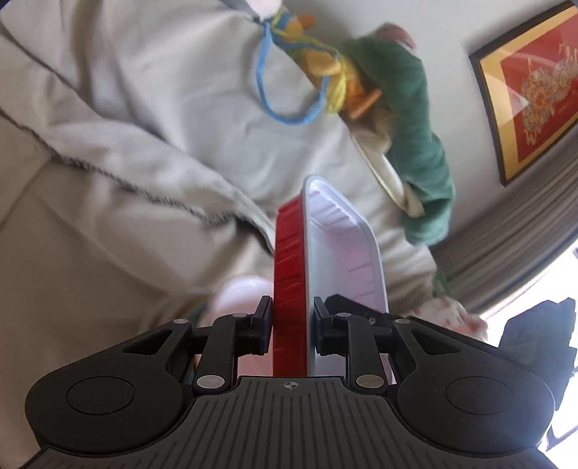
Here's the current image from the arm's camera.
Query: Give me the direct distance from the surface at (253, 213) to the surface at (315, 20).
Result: I get 0.481 metres.
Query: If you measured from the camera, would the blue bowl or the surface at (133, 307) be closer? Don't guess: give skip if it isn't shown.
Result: skip
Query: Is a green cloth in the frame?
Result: Yes
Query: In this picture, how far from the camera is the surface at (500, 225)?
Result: Roughly 1.011 metres.
